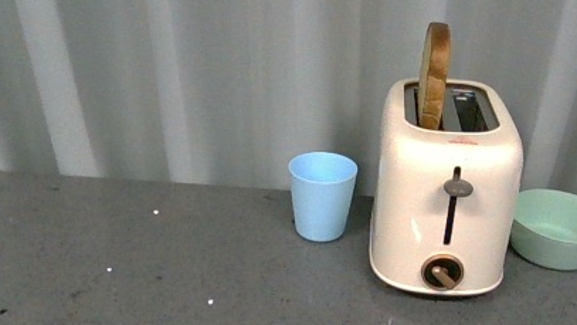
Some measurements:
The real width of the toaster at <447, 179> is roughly 12.7 cm.
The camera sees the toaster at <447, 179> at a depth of 48.9 cm.
